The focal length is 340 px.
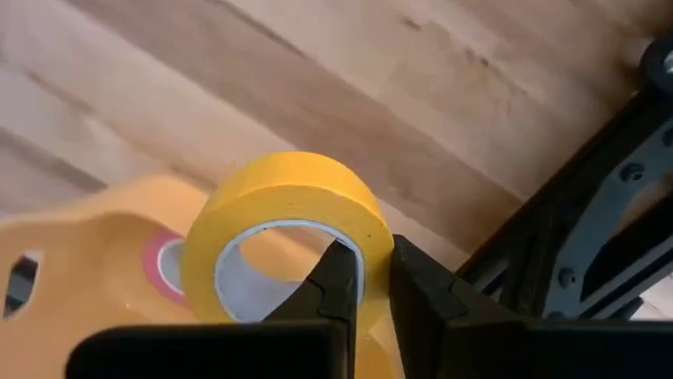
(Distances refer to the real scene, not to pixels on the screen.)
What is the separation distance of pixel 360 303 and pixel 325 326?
61 millimetres

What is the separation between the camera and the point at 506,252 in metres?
0.18

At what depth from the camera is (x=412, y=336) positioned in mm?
74

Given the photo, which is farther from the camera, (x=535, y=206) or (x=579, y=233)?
(x=535, y=206)

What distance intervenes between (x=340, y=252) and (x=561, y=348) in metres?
0.06

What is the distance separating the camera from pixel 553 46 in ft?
0.50

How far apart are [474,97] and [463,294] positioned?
4.95 inches

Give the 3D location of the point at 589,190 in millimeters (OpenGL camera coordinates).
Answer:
(112, 0, -153)

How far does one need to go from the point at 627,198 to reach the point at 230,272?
0.17 meters

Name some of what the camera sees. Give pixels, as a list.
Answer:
- pink roll [163,262]

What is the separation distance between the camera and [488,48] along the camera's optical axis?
157mm

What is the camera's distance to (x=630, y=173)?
0.15 m

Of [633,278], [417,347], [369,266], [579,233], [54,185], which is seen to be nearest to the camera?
[417,347]

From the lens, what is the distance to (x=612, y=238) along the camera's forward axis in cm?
17.5

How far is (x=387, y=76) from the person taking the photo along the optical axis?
16.7cm

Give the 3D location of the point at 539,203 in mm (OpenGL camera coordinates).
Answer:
(102, -7, -175)

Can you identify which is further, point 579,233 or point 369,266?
point 579,233

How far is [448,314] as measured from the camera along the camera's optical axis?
0.197 feet
